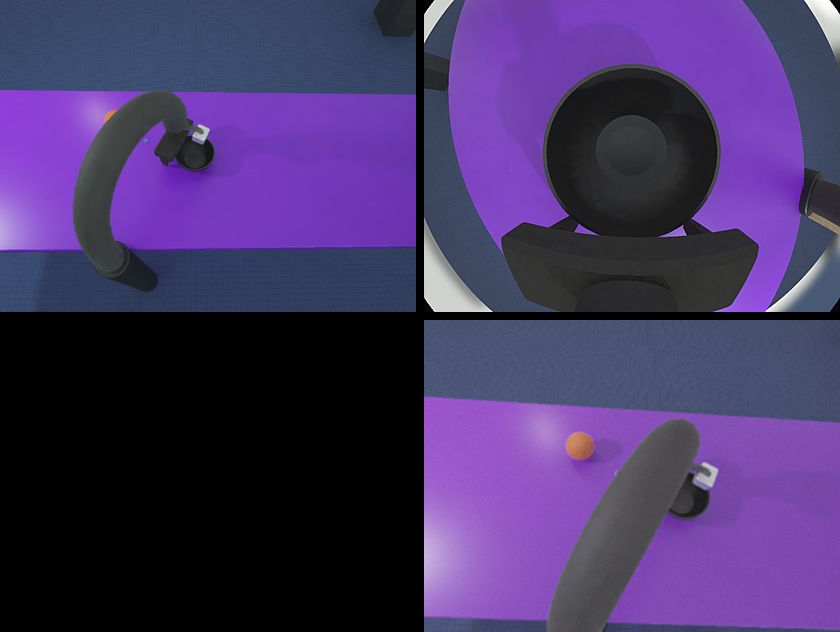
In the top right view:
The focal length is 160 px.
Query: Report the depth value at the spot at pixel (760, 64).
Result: About 12.9 cm.
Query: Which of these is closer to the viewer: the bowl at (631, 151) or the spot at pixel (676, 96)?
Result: The spot at pixel (676, 96).
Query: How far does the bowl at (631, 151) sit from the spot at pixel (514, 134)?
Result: About 12.9 cm.
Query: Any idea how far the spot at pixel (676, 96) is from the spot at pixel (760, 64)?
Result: About 15.6 cm.
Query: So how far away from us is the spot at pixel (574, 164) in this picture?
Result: About 11.9 cm.
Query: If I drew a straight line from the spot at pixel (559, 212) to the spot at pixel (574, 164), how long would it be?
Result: About 6.8 cm.
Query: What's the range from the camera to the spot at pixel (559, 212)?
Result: About 14.8 cm.
